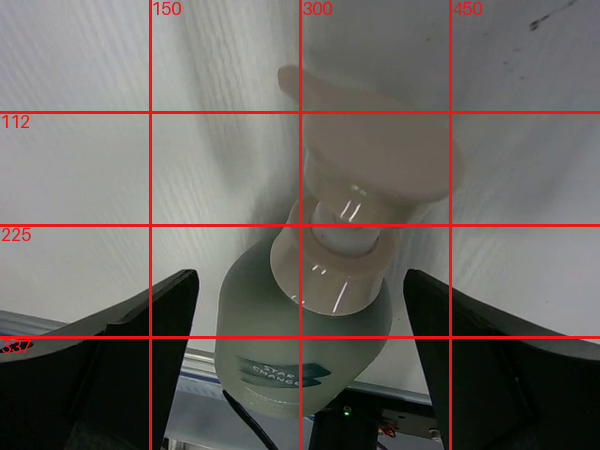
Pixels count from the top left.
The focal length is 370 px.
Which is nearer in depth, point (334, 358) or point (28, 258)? point (334, 358)
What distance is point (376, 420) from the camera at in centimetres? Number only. 34
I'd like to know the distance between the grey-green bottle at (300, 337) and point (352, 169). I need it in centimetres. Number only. 9
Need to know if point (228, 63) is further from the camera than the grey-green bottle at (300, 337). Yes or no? no
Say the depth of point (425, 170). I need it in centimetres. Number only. 9
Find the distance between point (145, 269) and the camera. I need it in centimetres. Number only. 26
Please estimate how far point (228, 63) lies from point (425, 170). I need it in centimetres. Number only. 8
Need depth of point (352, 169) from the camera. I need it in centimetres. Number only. 9
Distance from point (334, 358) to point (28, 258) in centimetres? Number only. 27
